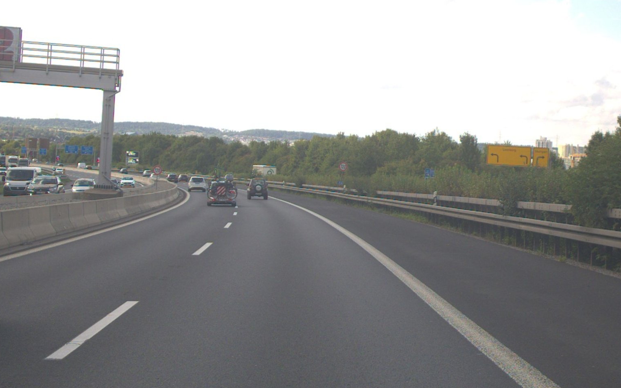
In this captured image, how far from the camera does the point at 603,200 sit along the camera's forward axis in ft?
92.3

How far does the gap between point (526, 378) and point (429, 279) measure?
11347 mm

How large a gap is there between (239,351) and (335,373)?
158 centimetres

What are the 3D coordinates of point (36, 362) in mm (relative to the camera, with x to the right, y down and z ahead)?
(-2360, 1437, 12003)

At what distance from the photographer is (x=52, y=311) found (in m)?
16.6

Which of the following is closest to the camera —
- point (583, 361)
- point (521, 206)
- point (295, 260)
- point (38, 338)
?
point (583, 361)

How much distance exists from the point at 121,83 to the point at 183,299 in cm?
4651

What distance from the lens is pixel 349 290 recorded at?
797 inches

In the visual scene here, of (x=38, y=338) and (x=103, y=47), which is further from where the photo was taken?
(x=103, y=47)

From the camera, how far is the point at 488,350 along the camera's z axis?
42.8 ft

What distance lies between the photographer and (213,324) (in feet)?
50.1

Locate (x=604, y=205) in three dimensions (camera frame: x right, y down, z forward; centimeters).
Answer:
(590, 23, 2796)

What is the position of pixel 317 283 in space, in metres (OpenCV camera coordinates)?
(0.11, 1.37, 21.39)

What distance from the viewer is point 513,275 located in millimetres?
23853

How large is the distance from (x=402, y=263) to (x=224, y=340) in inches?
530

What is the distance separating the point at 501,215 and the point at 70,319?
90.1ft

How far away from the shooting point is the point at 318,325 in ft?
49.8

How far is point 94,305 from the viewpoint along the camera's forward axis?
17384 mm

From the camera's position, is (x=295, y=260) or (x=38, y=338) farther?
(x=295, y=260)

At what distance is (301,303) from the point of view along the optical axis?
1789 centimetres

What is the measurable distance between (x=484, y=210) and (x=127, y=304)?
28.8 meters

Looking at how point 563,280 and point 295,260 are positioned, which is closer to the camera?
point 563,280

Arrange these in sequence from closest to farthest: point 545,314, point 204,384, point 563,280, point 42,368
point 204,384 < point 42,368 < point 545,314 < point 563,280
